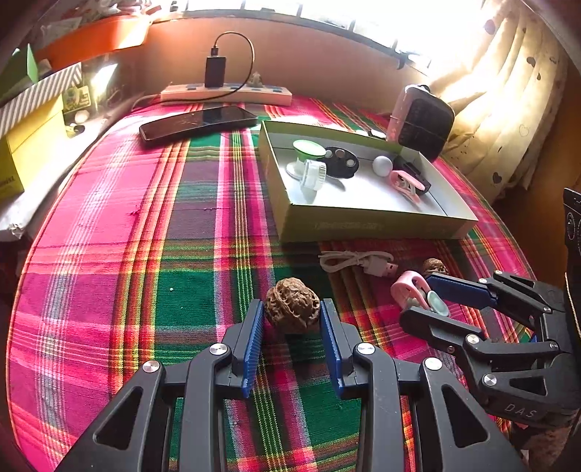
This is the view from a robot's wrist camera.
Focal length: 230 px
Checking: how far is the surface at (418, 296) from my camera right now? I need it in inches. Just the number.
5.2
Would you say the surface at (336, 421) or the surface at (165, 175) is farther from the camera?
surface at (165, 175)
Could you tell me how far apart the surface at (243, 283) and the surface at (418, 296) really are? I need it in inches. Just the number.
4.6
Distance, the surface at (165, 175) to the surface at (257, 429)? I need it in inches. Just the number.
8.4
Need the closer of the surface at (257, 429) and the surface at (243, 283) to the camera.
surface at (257, 429)
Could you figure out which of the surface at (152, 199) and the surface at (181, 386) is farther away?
surface at (152, 199)
